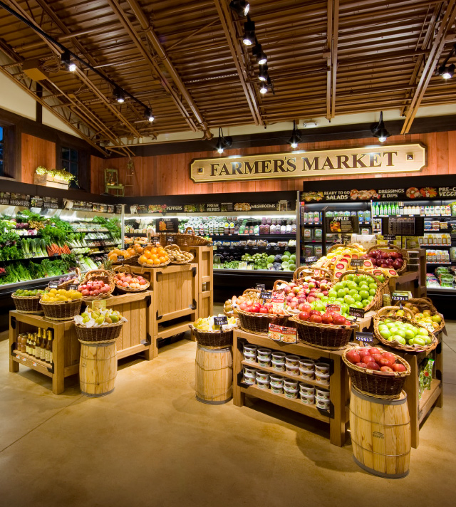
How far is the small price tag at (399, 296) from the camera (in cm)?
351.0
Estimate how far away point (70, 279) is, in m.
4.45
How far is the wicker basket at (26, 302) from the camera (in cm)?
419.5
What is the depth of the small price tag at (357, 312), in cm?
307.2
